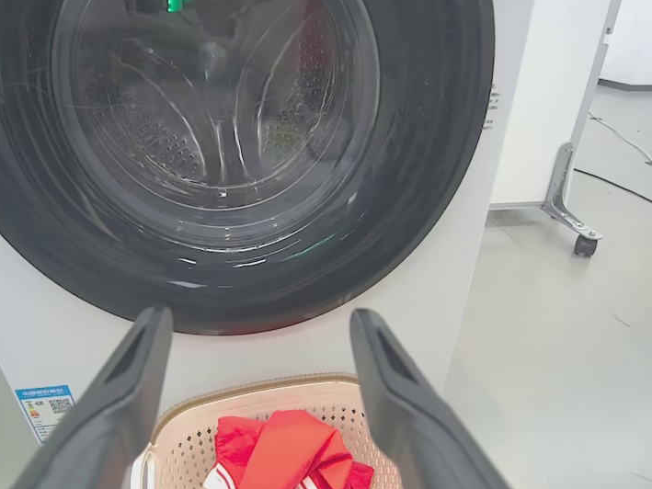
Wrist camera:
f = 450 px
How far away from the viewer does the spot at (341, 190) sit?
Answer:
Approximately 18.7 in.
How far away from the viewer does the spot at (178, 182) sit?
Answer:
Approximately 18.4 in.
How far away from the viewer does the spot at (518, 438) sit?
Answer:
Approximately 26.0 in.
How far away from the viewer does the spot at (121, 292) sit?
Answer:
Approximately 16.9 in.
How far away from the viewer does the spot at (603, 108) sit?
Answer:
Approximately 102.9 in.
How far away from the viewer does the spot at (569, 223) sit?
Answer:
Approximately 46.5 in.
